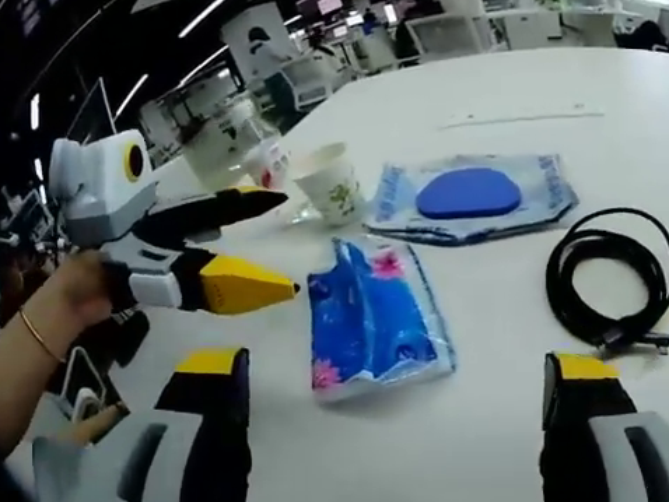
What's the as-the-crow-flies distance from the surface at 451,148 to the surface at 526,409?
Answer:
13.8 inches
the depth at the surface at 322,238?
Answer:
14.0 inches
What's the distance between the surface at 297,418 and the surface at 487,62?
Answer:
36.3 inches
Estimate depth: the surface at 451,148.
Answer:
14.8 inches
